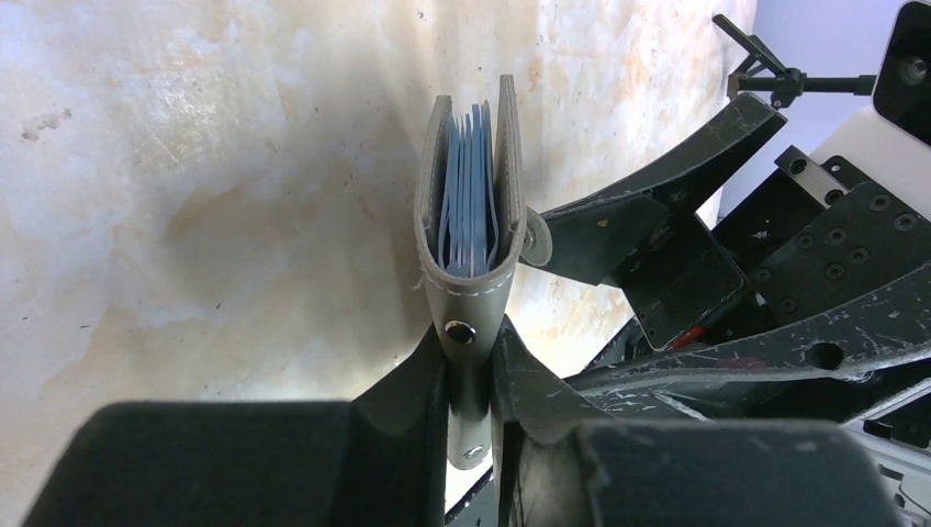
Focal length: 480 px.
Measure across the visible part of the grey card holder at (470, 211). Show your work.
Real size ~ 1.7 cm
Edges: (424, 272), (513, 272)
Size in the image = 513 - 424 = 89 px
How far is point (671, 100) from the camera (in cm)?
38.2
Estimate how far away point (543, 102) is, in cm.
22.7
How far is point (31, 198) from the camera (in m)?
0.09
